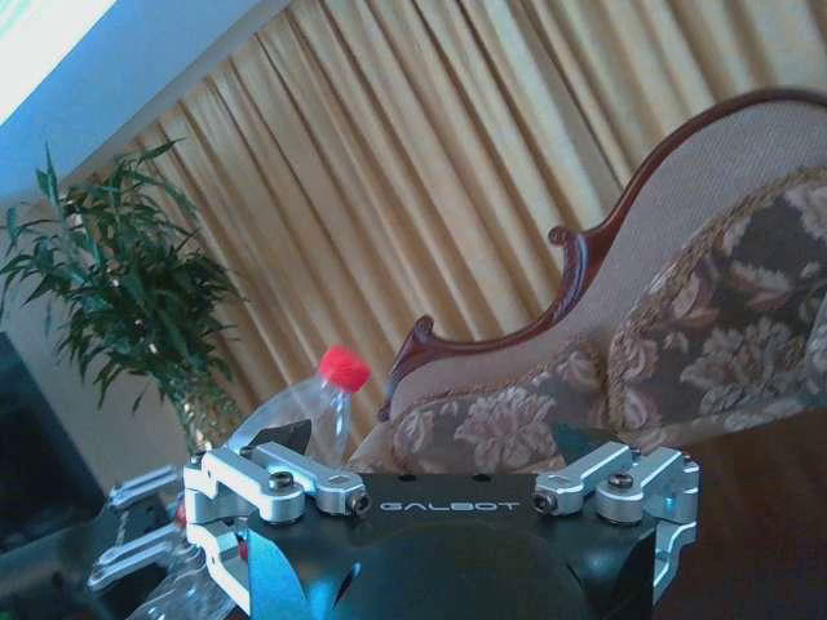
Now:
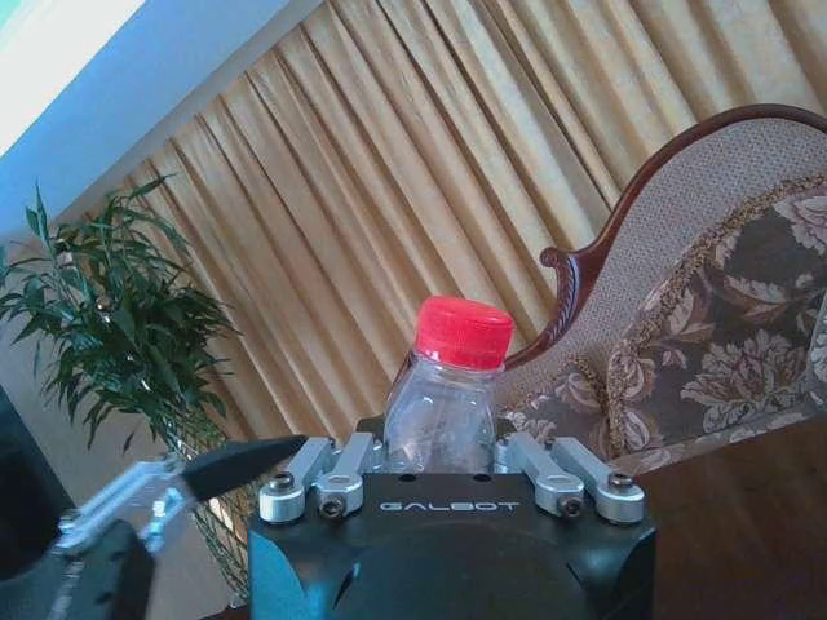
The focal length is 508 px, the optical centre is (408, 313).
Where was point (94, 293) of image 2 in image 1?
[104, 257]
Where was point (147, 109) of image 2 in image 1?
[157, 70]
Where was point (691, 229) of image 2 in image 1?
[702, 213]
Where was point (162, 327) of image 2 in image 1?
[170, 292]
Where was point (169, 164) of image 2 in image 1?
[178, 128]
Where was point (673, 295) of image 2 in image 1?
[679, 278]
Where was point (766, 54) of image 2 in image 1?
[792, 32]
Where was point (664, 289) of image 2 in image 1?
[671, 273]
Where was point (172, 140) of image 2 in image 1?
[181, 102]
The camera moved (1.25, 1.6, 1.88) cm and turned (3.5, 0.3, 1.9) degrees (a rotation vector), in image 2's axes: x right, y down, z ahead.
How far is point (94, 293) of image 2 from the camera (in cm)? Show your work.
Match in image 1: (104, 257)
Lens distortion: small
With the camera's turn undone = (104, 257) rotated by (-3.5, -0.3, -1.9) degrees = (101, 298)
Shift in x = 101 - 94 = 7 px, too small to triangulate
Depth ≈ 185.4 cm
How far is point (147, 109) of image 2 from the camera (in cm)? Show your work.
Match in image 1: (157, 70)
Lens distortion: small
With the camera's turn undone = (157, 70) rotated by (-3.5, -0.3, -1.9) degrees = (153, 115)
Shift in x = 153 - 147 = 6 px, too small to triangulate
Depth ≈ 208.8 cm
